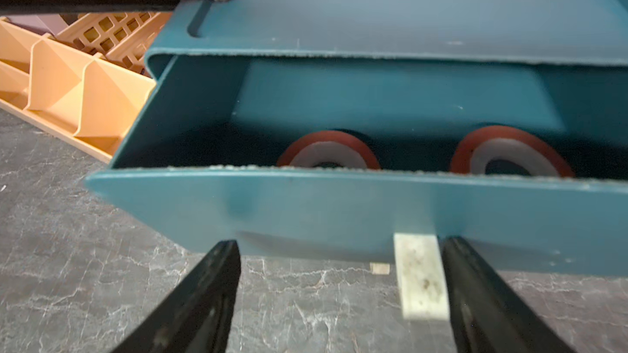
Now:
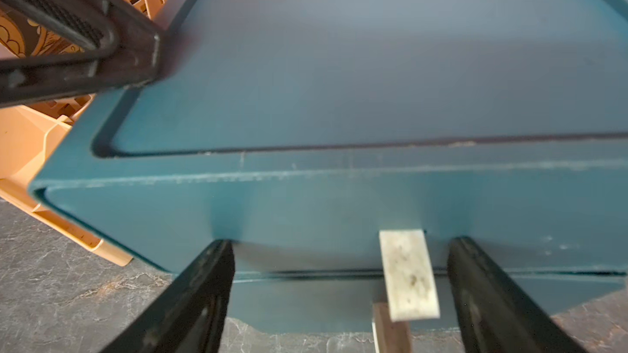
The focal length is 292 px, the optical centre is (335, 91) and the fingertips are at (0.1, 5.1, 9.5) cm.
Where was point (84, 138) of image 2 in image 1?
[181, 25]
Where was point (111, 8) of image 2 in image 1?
out of view
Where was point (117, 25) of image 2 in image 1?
out of view
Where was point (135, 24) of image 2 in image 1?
out of view
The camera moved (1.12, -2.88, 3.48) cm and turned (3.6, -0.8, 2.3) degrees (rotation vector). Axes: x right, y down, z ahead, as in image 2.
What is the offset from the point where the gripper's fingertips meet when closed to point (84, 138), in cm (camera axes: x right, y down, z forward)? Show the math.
In image 1: (181, 25)
Lens distortion: small
With the camera's turn undone = (181, 25) rotated by (-3.6, 0.8, -2.3) degrees = (186, 50)
Parallax in x = 186 − 84 = 102 px
Pixels from centre = 186 − 335 = -149 px
Depth = (focal length × move right − pixels from centre × move ahead) ÷ parallax = (292 × 1.12 − (-149) × 3.48) ÷ 102 = (327.04 − (-518.52)) ÷ 102 = 845.56 ÷ 102 = 8.3 cm
Right of the camera = (x − centre x) × depth ÷ focal length = (84 − 335) × 8.3 ÷ 292 = -7.1 cm
Down from the camera = (y − centre y) × depth ÷ focal length = (138 − 91) × 8.3 ÷ 292 = 1.3 cm
Offset = (right, down, depth) − fingertips = (-7.1, 1.3, 8.3) − (0.1, 5.1, 9.5) = (-7.2, -3.8, -1.2) cm
Would the fingertips close on that exact spot? no
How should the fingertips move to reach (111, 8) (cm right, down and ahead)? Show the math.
In image 1: out of view, so can't triangulate
Depth ≈ 7.9 cm
Right of the camera ≈ -6.1 cm
Down from the camera ≈ -2.1 cm
Offset = (right, down, depth) − fingertips = (-6.1, -2.1, 7.9) − (0.1, 5.1, 9.5) = (-6.2, -7.2, -1.6) cm
Would the fingertips close on that exact spot? no
